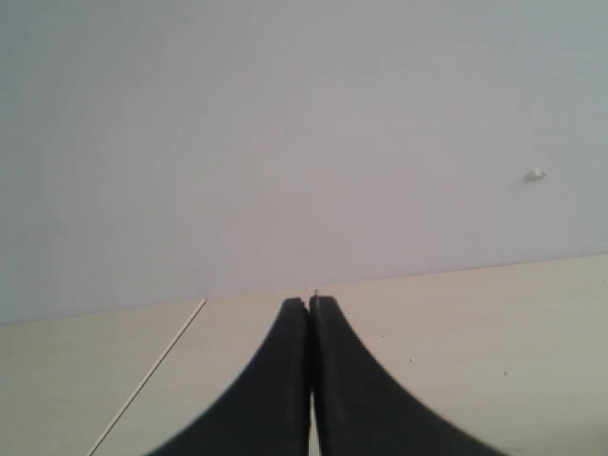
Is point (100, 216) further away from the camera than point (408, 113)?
yes
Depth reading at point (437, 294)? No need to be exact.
64 centimetres
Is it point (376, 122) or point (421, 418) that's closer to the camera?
point (421, 418)
